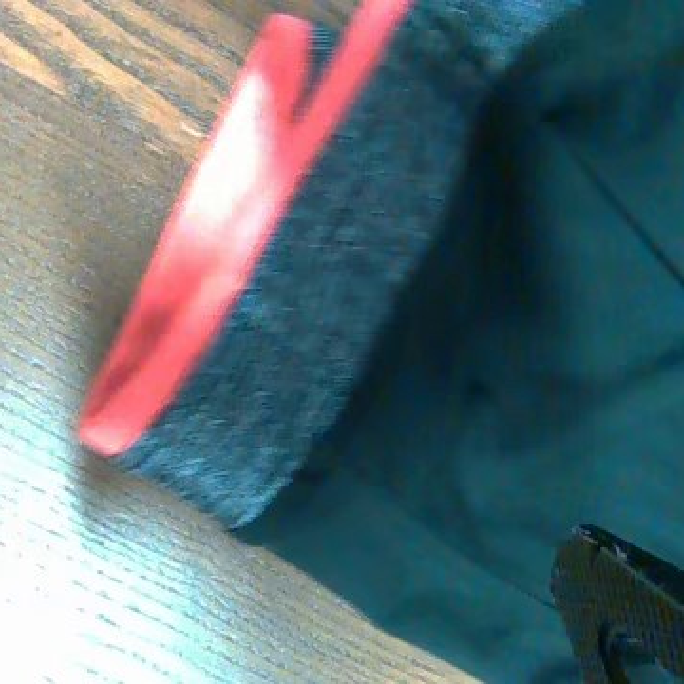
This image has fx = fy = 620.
what's the forward distance to the garment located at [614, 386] from the fingertips along the gripper's pointing direction
a. 5 centimeters
b. 10 centimeters
Answer:
b.
Based on this wrist cam shot, is the garment left of where the TCP is now?
a. Yes
b. No
Answer:
b.
